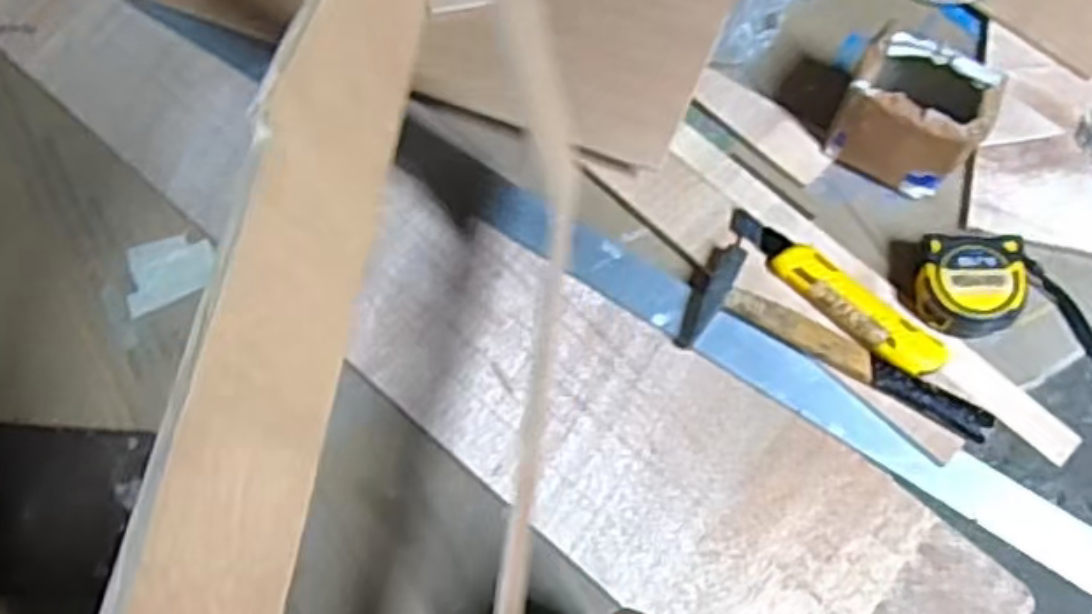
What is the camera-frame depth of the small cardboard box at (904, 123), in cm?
70.1
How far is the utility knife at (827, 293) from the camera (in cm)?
69.7
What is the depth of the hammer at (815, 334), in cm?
68.6
